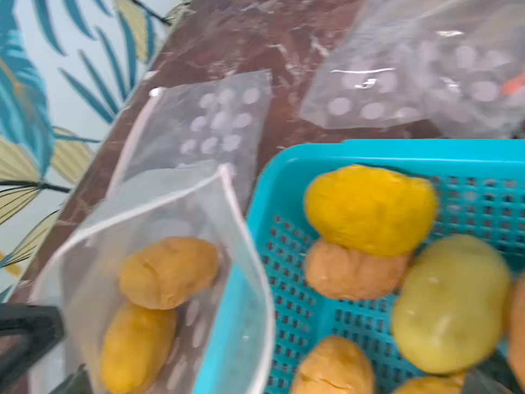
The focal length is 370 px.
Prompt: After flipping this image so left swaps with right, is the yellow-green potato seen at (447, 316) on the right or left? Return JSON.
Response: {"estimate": "left"}

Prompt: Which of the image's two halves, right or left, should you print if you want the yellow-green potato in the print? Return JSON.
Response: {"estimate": "right"}

